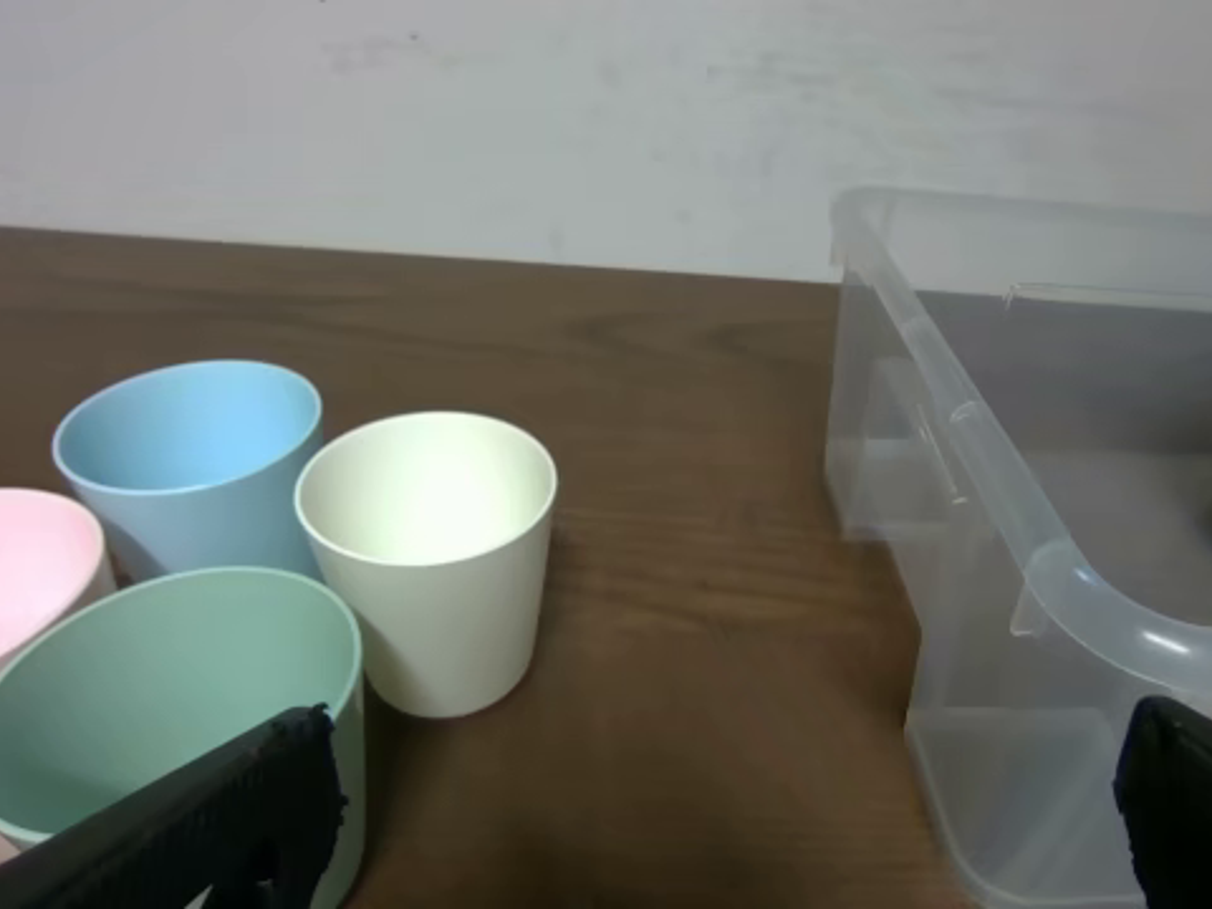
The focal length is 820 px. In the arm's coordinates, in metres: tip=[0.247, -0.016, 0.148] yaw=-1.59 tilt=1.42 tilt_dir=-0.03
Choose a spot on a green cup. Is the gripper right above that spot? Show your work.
Green cup: pixel (210, 647)
Going straight down, the gripper lands: below the image
Error right in the image ~ -0.125 m
Error up in the image ~ 0.092 m
Image right, in the arm's axes = (cos(yaw), sin(yaw)) = (cos(-1.59), sin(-1.59)) = (-0.019, -1.000)
Image up, in the arm's axes = (-sin(yaw), cos(yaw)) = (1.000, -0.019)
Move = error right * image right + error up * image up = -0.125 * (-0.019, -1.000) + 0.092 * (1.000, -0.019) = (0.094, 0.123) m
Goal = tip + move = (0.247, -0.016) + (0.094, 0.123) = (0.341, 0.107) m
Distance to move = sqrt(0.094**2 + 0.123**2) = 0.155 m
Lined up (within 0.02 m)? 0.155 >= 0.02, so no
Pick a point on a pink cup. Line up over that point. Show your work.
Pink cup: pixel (3, 546)
Going straight down, the gripper lands: below the image
Error right in the image ~ -0.195 m
Error up in the image ~ 0.118 m
Image right, in the arm's axes = (cos(yaw), sin(yaw)) = (cos(-1.59), sin(-1.59)) = (-0.019, -1.000)
Image up, in the arm's axes = (-sin(yaw), cos(yaw)) = (1.000, -0.019)
Move = error right * image right + error up * image up = -0.195 * (-0.019, -1.000) + 0.118 * (1.000, -0.019) = (0.122, 0.193) m
Goal = tip + move = (0.247, -0.016) + (0.122, 0.193) = (0.369, 0.177) m
Distance to move = sqrt(0.122**2 + 0.193**2) = 0.228 m
Lined up already (within 0.02 m)? 0.228 >= 0.02, so no
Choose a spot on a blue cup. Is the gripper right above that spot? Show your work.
Blue cup: pixel (183, 450)
Going straight down, the gripper lands: below the image
Error right in the image ~ -0.181 m
Error up in the image ~ 0.184 m
Image right, in the arm's axes = (cos(yaw), sin(yaw)) = (cos(-1.59), sin(-1.59)) = (-0.019, -1.000)
Image up, in the arm's axes = (-sin(yaw), cos(yaw)) = (1.000, -0.019)
Move = error right * image right + error up * image up = -0.181 * (-0.019, -1.000) + 0.184 * (1.000, -0.019) = (0.187, 0.178) m
Goal = tip + move = (0.247, -0.016) + (0.187, 0.178) = (0.434, 0.162) m
Distance to move = sqrt(0.187**2 + 0.178**2) = 0.258 m
Lined up (within 0.02 m)? 0.258 >= 0.02, so no
